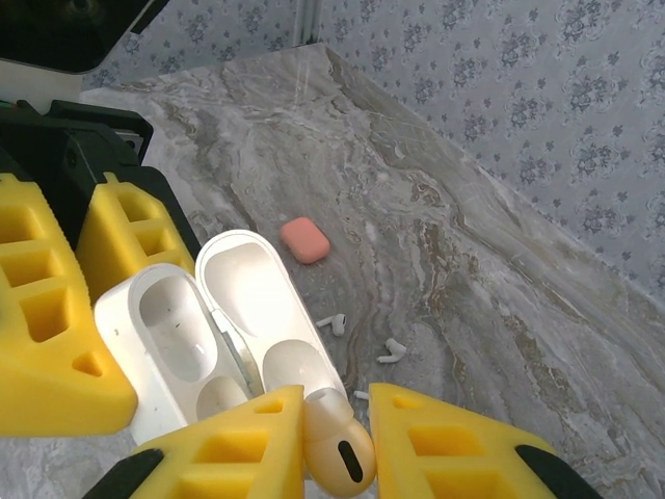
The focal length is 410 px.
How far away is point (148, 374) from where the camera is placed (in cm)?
8.9

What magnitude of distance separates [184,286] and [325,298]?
0.354m

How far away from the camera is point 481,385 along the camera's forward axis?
420mm

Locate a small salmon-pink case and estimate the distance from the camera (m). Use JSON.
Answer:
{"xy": [306, 239], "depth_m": 0.473}

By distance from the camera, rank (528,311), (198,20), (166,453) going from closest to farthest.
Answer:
(166,453) → (528,311) → (198,20)

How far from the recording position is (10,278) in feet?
0.295

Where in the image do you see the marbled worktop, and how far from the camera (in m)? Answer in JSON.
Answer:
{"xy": [468, 270], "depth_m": 0.513}

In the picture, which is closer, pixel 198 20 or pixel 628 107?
pixel 628 107

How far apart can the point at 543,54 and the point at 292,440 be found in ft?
2.046

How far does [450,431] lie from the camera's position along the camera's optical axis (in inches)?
2.80

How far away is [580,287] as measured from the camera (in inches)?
20.82

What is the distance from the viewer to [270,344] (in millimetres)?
104

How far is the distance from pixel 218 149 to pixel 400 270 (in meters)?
0.306

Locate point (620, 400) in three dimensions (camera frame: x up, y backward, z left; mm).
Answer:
(-164, -436, -311)

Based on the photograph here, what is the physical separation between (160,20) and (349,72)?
338mm

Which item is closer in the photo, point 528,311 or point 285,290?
point 285,290

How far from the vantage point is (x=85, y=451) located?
12.75 inches

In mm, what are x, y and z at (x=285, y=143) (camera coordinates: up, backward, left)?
(158, -606, 73)

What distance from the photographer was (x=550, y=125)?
1.861ft
